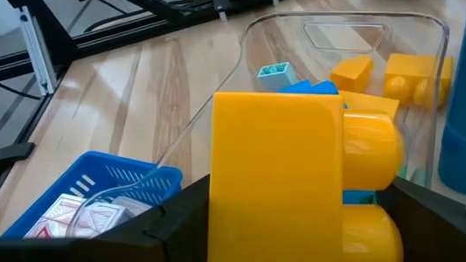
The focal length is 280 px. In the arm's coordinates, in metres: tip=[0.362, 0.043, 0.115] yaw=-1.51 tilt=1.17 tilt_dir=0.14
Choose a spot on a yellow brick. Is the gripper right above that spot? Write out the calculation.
Yellow brick: pixel (297, 185)
Where the gripper would land: (303, 182)
Gap right in the image ~ 0.001 m
Gap up in the image ~ -0.021 m
Image right, in the arm's axes = (cos(yaw), sin(yaw)) = (cos(-1.51), sin(-1.51)) = (0.061, -0.998)
Image up, in the arm's axes = (-sin(yaw), cos(yaw)) = (0.998, 0.061)
Move = gap right * image right + gap up * image up = 0.001 * (0.061, -0.998) + (-0.021) * (0.998, 0.061) = (-0.021, -0.002) m
New position = tip + move = (0.362, 0.043) + (-0.021, -0.002) = (0.341, 0.041) m
Length of the move = sqrt((-0.021)**2 + (-0.002)**2) = 0.021 m
Lined up (within 0.02 m)? 0.021 >= 0.02, so no
